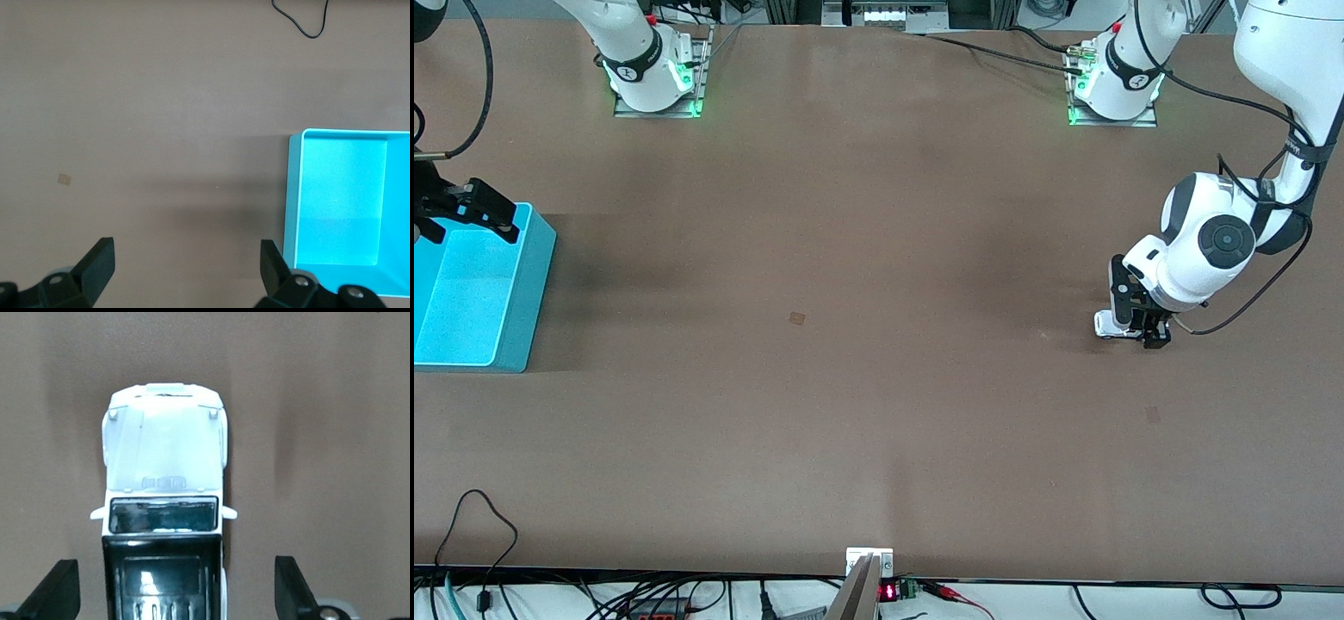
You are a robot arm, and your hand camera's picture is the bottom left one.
* **the white jeep toy at pixel (166, 511) gripper-relative location:** 0 cm to the left, then 3 cm up, then 2 cm back
